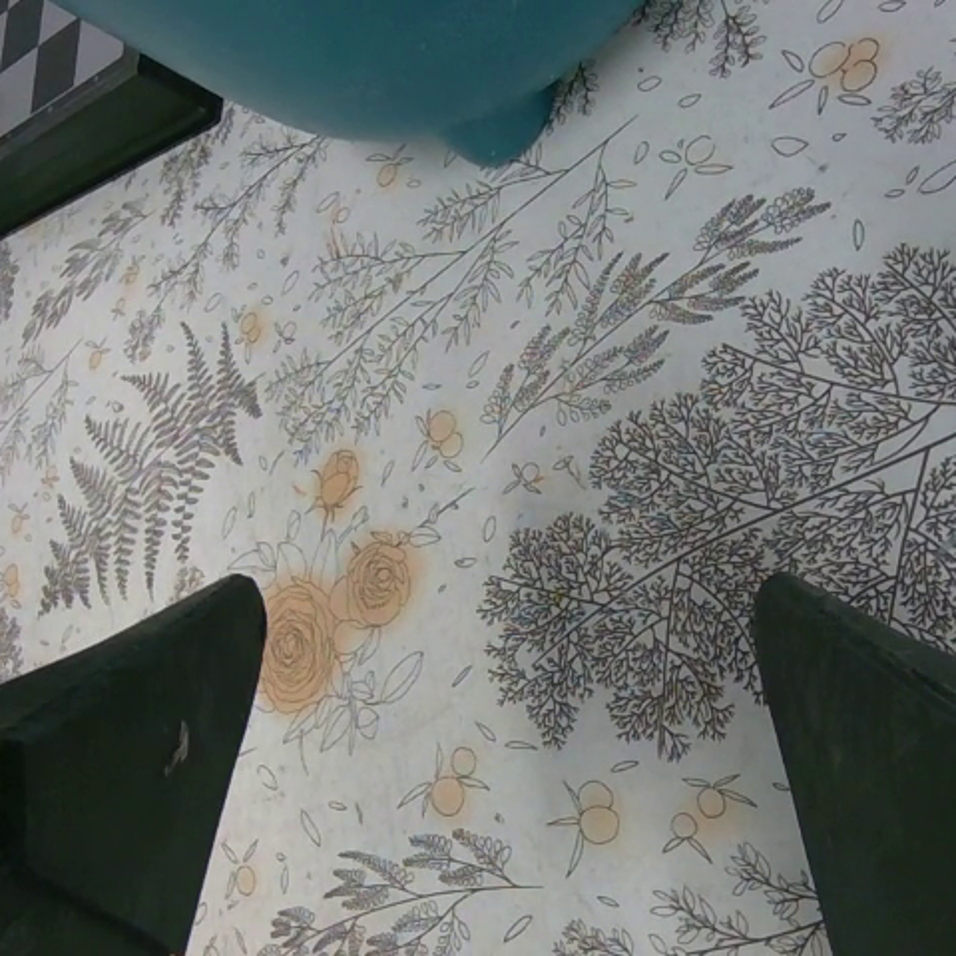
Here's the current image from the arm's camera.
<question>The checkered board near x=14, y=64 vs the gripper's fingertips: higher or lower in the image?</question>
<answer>higher</answer>
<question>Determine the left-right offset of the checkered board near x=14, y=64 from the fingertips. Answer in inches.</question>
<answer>9.1 in left</answer>
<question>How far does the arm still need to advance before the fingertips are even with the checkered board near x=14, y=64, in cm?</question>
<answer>32.4 cm</answer>
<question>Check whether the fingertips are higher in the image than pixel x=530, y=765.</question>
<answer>yes</answer>
